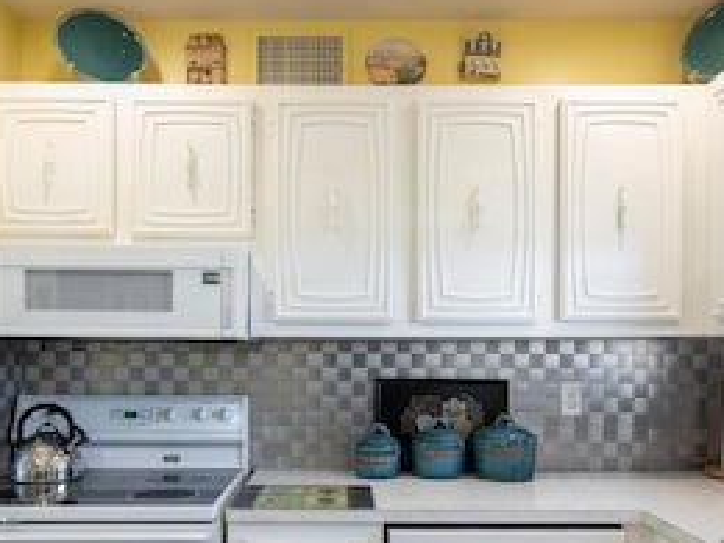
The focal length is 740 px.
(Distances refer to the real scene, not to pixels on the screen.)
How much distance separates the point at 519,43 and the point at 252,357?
4.78 feet

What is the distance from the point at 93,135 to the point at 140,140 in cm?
15

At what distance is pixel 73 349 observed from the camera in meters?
2.57

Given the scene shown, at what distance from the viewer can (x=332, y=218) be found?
2.38 m

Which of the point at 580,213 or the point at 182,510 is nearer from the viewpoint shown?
the point at 182,510

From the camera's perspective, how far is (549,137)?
243 centimetres

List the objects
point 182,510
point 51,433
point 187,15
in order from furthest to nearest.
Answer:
point 187,15, point 51,433, point 182,510

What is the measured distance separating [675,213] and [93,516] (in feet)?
6.42

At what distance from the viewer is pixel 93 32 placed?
2630 mm

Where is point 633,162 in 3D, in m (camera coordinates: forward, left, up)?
(2.43, -0.85, 0.32)

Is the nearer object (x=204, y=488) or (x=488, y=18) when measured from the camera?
(x=204, y=488)

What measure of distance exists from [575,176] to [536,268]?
309 mm

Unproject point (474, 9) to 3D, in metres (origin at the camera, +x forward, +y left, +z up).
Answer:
(2.67, -0.38, 0.86)

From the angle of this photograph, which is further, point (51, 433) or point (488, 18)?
point (488, 18)

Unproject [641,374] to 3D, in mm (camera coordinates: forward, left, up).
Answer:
(2644, -998, -384)

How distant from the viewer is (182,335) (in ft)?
7.11

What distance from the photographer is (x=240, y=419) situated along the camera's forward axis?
8.25 ft

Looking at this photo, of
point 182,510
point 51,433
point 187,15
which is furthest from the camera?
point 187,15

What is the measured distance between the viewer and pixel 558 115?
244cm

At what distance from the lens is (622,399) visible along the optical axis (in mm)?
2627

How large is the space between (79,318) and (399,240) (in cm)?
100

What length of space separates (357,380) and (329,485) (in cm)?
46

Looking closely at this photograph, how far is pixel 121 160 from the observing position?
238 cm
